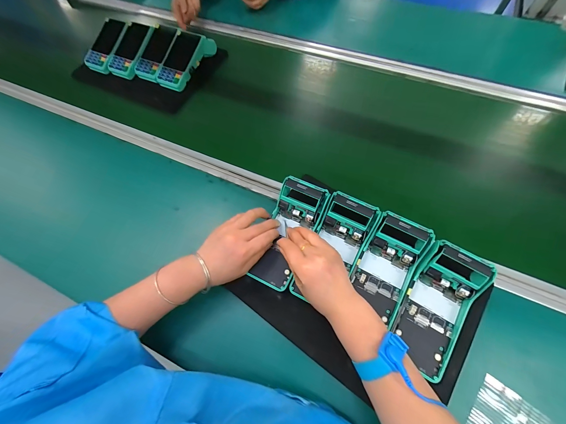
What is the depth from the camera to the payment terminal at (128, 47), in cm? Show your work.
Edge pixels: (140, 23), (118, 76)
Physical span across the view ≈ 15.7 cm
Span in the image = √((140 - 118)² + (76 - 23)²) = 57 px
Focal length ≈ 250 px
Distance from the camera = focal length · physical span / span in the image = 250 · 15.7 / 57 = 68.9 cm
